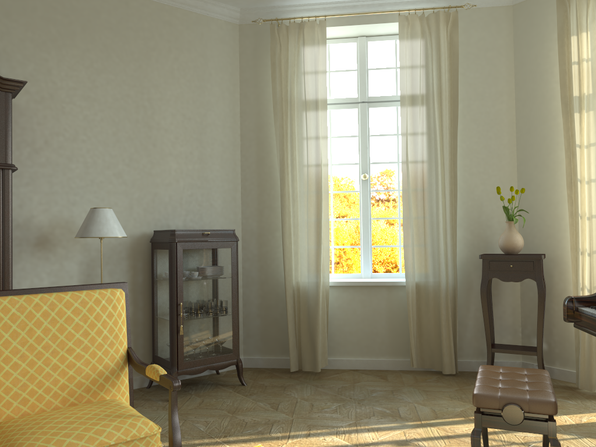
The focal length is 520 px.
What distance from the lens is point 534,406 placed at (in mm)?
2334

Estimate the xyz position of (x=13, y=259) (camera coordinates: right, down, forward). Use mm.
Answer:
(-2194, 281, 3982)

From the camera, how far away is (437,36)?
15.9 ft

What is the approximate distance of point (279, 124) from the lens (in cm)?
500

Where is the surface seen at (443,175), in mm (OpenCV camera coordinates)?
(1358, -449, 4828)

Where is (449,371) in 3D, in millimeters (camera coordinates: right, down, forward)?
(1389, 1362, 4746)

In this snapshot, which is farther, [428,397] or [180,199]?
[180,199]

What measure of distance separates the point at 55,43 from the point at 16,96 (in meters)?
0.56

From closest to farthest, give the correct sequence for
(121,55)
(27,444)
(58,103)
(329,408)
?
(27,444) → (329,408) → (58,103) → (121,55)

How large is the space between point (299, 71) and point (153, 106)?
144cm

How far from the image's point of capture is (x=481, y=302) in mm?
4546

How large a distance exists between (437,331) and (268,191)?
212cm

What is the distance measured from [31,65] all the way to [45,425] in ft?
10.2

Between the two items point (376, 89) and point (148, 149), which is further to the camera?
point (376, 89)

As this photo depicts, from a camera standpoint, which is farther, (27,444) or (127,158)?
(127,158)

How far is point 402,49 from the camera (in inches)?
193

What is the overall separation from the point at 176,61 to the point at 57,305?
3110 millimetres

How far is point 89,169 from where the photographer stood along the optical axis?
4349mm

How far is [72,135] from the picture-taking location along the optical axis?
14.0 ft

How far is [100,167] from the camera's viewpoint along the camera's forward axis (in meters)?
4.40

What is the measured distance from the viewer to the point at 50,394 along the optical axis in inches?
91.7

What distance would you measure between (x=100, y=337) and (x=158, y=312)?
196cm

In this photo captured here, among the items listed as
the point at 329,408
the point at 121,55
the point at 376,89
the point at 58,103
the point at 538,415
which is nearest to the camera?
the point at 538,415
